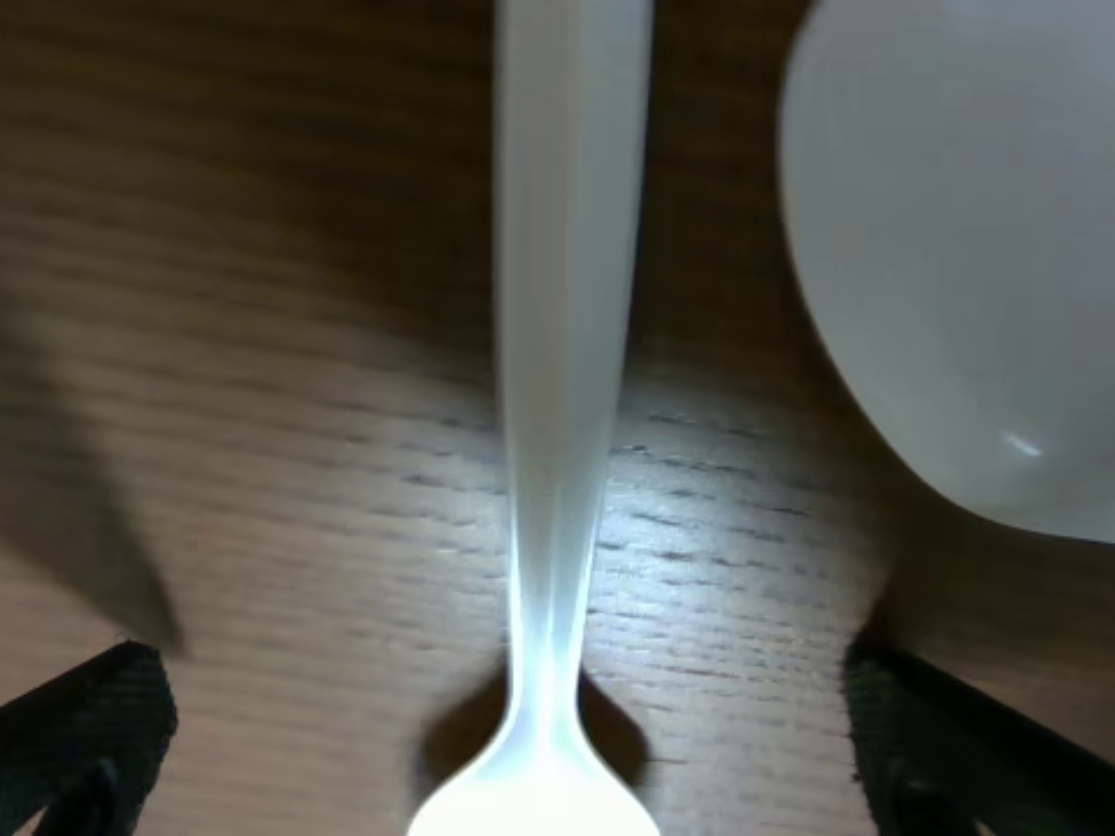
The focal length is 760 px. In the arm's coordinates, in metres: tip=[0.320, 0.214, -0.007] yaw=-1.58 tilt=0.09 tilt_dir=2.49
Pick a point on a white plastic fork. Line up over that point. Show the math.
White plastic fork: pixel (537, 788)
Where the gripper would land: (494, 664)
Gap right in the image ~ 0.006 m
Gap up in the image ~ -0.019 m
Image right, in the arm's axes = (cos(yaw), sin(yaw)) = (cos(-1.58), sin(-1.58)) = (-0.009, -1.000)
Image up, in the arm's axes = (-sin(yaw), cos(yaw)) = (1.000, -0.009)
Move = gap right * image right + gap up * image up = 0.006 * (-0.009, -1.000) + (-0.019) * (1.000, -0.009) = (-0.019, -0.006) m
Target = tip + move = (0.320, 0.214) + (-0.019, -0.006) = (0.301, 0.208) m
Length of the move = sqrt((-0.019)**2 + (-0.006)**2) = 0.01992 m
Lined up before moving (within 0.02 m)? 0.01992 < 0.02, so yes
